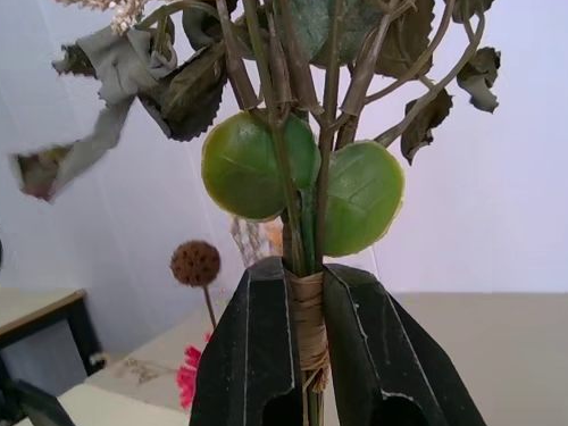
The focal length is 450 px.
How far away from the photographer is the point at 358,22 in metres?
0.10

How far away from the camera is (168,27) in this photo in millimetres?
109

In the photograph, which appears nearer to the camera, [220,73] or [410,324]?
[410,324]

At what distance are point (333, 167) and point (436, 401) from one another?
52 millimetres

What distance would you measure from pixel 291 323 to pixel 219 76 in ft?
0.22

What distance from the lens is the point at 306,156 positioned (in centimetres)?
9.4

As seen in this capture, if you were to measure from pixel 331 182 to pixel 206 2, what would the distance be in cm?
5.0

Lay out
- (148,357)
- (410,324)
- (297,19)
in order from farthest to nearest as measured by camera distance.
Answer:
(148,357)
(297,19)
(410,324)

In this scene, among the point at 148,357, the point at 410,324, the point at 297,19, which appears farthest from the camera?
the point at 148,357

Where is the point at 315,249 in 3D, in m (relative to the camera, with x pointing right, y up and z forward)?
(0.007, -0.008, 0.097)

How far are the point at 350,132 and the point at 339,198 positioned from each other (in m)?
0.01

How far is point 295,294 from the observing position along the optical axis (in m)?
0.10

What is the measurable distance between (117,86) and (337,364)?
0.09m

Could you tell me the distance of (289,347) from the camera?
6.3cm

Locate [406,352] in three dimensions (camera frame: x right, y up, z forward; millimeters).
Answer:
(18, -20, 65)

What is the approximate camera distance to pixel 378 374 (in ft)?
0.20

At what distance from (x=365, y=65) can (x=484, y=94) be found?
48mm

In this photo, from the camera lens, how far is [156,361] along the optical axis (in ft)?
2.44

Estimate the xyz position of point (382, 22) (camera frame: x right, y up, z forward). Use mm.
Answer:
(21, 40, 97)

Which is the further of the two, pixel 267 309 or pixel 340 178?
pixel 340 178

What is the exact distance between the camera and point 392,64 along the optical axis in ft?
0.34

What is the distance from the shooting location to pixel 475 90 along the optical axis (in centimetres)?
12.9

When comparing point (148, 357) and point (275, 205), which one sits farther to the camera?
point (148, 357)
